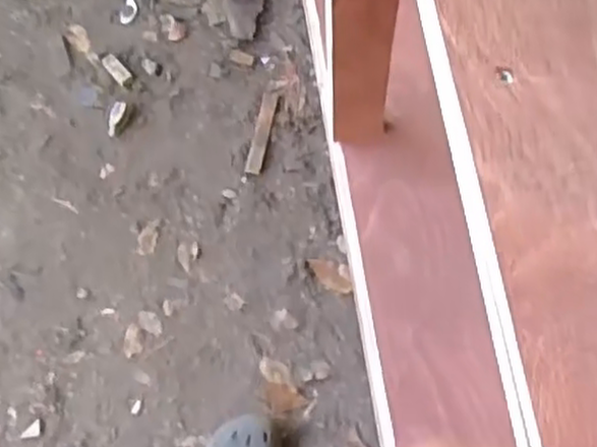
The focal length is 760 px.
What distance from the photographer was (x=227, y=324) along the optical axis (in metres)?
1.380

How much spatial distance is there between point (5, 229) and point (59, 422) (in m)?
0.385

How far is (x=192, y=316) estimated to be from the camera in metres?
1.396

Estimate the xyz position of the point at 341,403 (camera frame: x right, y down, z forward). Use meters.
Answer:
(0.075, 0.318, 1.346)

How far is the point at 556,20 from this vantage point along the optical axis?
37.6 centimetres

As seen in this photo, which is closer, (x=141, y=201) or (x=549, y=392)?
(x=549, y=392)

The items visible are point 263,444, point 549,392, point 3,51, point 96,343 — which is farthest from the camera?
point 3,51

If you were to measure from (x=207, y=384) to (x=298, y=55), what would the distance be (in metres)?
0.697

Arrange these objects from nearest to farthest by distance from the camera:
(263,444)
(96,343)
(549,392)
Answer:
(549,392) → (263,444) → (96,343)

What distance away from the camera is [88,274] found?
1.432m

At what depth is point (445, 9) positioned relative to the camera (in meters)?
0.377

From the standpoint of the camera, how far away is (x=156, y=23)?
1594 mm

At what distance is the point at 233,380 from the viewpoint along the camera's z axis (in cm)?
135.2

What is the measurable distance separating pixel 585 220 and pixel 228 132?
1.223 metres

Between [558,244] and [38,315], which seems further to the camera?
[38,315]

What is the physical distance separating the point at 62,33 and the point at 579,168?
4.684 ft

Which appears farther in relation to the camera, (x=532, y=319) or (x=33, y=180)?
(x=33, y=180)

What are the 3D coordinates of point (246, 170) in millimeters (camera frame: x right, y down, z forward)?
(-102, -105, 1499)

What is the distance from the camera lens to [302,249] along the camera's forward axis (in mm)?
1443

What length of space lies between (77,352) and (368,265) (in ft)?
1.824

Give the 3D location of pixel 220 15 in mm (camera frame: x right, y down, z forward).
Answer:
(-165, -438, 1606)

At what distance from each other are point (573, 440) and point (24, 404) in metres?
1.230

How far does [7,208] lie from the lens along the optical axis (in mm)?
1464
